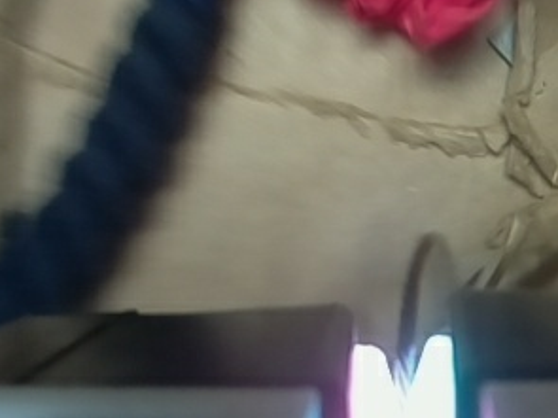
the spot at pixel (95,34) camera depth: 0.130 m
the spot at pixel (190,31) to the spot at pixel (95,34) dist: 0.021 m
the spot at pixel (337,38)–the spot at pixel (123,178) distance: 0.052 m
the spot at pixel (390,296) ↔ the spot at pixel (260,144) distance: 0.042 m
